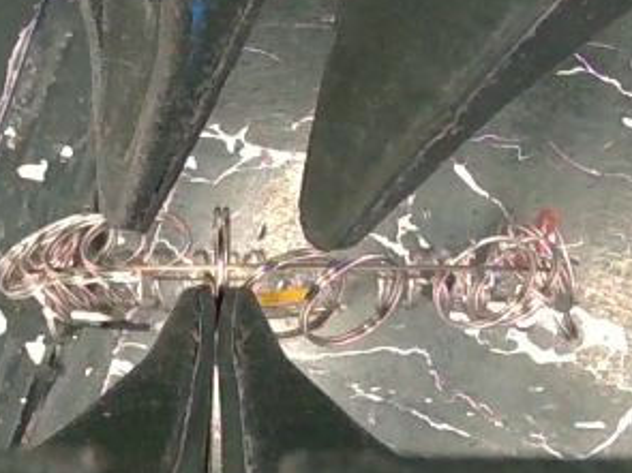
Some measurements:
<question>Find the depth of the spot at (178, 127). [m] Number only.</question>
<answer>0.110</answer>
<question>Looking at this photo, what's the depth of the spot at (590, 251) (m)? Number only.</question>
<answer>0.349</answer>
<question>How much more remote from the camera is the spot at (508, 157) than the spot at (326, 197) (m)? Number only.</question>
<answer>0.210</answer>
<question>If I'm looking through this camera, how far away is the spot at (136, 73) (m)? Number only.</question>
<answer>0.113</answer>
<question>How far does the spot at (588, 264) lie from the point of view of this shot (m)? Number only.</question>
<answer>0.349</answer>
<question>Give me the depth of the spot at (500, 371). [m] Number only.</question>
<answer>0.354</answer>
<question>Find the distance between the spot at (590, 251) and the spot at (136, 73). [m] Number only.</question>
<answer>0.272</answer>
